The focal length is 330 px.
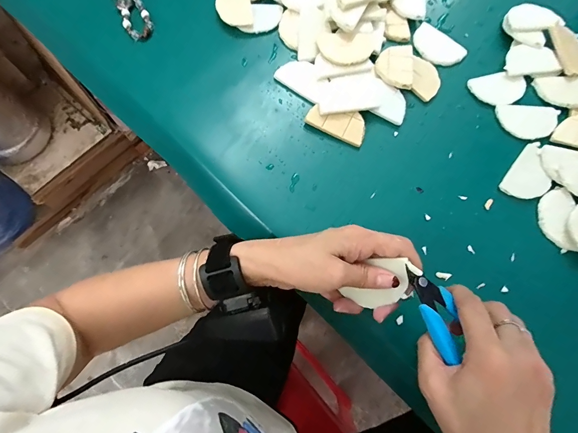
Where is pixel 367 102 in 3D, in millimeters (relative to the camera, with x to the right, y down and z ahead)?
(90, -133, 381)

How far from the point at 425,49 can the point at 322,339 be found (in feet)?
2.668

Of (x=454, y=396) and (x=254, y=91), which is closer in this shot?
(x=454, y=396)

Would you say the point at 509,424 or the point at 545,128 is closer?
the point at 509,424

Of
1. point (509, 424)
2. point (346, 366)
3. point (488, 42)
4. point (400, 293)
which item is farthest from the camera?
point (346, 366)

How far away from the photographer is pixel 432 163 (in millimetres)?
375

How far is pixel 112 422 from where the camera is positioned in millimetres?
190

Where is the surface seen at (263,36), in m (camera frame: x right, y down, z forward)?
(-0.032, -0.230, 0.420)

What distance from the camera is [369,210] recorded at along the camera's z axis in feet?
1.168

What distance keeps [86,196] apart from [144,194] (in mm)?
198

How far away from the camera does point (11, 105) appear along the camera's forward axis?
0.898 metres

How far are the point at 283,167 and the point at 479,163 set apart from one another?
0.222 metres

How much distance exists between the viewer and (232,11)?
416mm

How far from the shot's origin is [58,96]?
1.076m

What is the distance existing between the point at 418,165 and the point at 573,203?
16.4 cm

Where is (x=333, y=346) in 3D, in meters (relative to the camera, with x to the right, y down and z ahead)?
(0.132, 0.387, 0.976)

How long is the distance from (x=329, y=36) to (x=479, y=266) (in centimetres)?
31.6

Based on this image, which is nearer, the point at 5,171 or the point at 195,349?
the point at 195,349

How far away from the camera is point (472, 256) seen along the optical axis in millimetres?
345

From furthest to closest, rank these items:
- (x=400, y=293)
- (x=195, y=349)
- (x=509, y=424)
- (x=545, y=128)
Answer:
(x=195, y=349) → (x=545, y=128) → (x=400, y=293) → (x=509, y=424)

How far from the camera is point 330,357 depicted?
3.190 ft

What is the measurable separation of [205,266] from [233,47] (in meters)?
0.290

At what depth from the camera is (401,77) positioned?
15.19 inches
